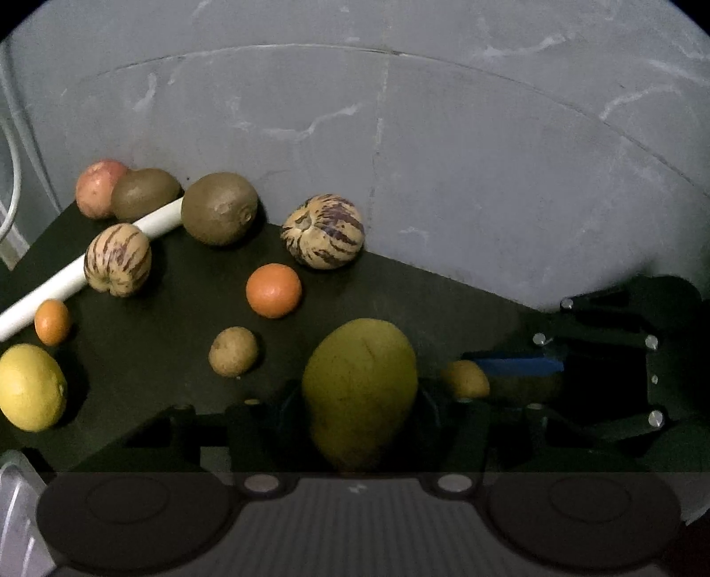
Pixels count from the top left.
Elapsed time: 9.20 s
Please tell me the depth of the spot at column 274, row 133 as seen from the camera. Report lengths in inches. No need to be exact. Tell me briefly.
8 inches.
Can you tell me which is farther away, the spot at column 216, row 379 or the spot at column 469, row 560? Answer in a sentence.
The more distant is the spot at column 216, row 379.
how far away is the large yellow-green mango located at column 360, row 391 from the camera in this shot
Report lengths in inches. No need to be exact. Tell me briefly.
5 inches from the camera.
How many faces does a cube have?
Six faces
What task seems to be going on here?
Picking up fruit with a gripper
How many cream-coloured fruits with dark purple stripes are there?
There are two striped fruits.
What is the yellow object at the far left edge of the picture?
It is a yellow fruit that looks like a lemon.
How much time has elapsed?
The elapsed time is 9.20 s.
